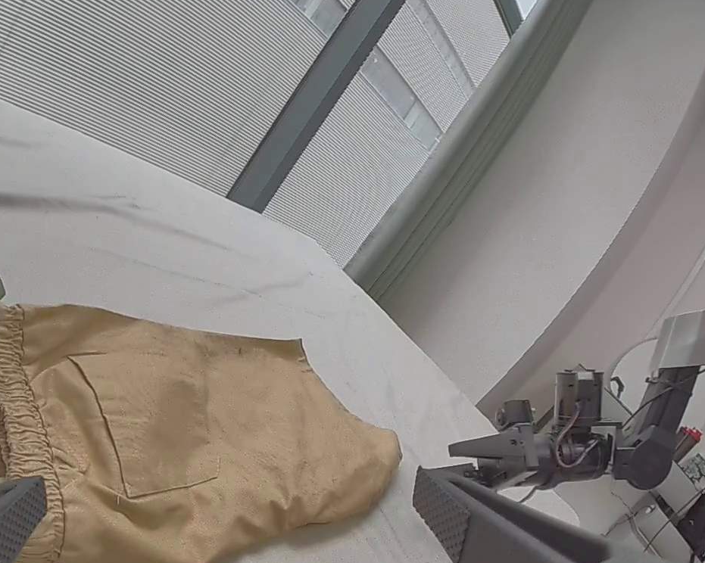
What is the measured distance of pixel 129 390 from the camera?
24.7 cm

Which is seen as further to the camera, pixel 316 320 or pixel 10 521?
pixel 316 320

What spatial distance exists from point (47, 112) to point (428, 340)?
6.631 feet

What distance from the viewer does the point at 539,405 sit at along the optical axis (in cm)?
238.8

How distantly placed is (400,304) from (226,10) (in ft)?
5.58

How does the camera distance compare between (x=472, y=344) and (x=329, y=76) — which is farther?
(x=472, y=344)

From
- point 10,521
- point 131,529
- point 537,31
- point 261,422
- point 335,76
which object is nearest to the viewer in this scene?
point 10,521

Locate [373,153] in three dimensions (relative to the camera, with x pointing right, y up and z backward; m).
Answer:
(0.109, 0.557, -1.729)

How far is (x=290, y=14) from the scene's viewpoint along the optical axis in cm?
122.2

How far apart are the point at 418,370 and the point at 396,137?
1.11m

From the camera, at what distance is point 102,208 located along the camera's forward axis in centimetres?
53.8

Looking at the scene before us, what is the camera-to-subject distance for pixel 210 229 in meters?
0.85

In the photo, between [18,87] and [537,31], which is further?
[537,31]

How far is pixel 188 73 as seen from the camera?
1.09 meters

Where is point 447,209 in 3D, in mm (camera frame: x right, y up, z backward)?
(511, 377, -2135)

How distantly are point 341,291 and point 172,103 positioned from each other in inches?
32.60

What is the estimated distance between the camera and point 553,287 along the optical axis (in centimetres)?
198.3

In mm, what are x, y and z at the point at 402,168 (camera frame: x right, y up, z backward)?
(254, 537, -1905)

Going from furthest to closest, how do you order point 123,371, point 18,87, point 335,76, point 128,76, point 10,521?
1. point 335,76
2. point 128,76
3. point 18,87
4. point 123,371
5. point 10,521

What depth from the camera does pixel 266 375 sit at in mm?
488

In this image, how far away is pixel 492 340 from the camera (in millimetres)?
2066

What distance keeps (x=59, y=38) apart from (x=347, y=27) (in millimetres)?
1032

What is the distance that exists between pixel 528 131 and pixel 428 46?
0.84m
